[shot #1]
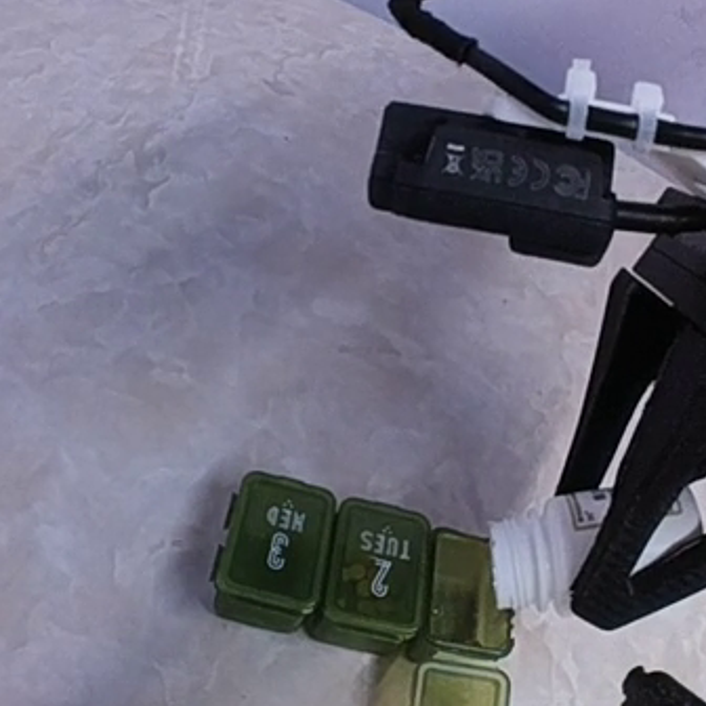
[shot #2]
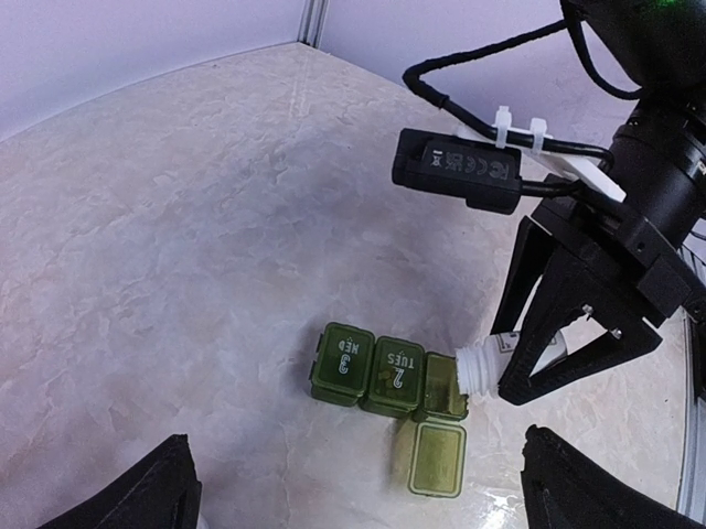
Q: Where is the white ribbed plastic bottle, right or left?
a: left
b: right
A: b
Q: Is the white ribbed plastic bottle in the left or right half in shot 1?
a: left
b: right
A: b
